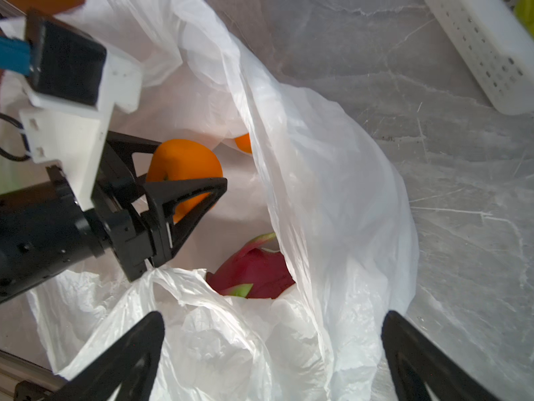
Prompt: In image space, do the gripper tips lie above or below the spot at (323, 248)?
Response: The gripper tips appear below the spot at (323, 248) in the 2D image.

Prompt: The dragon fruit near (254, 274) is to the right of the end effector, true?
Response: Nope.

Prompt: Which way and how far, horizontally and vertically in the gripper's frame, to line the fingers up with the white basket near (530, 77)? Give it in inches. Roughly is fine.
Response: Go 7 in right and 3 in up.

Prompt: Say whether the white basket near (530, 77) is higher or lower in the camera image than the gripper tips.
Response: The white basket near (530, 77) is higher in the camera image.

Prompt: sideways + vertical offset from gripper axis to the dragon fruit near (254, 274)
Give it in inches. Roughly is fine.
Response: Go 1 in left and 3 in down.

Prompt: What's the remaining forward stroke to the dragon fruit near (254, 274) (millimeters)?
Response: 108 mm in the pointing direction.

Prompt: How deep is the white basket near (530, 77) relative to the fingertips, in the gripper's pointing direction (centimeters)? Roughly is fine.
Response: I'd say 10 cm.

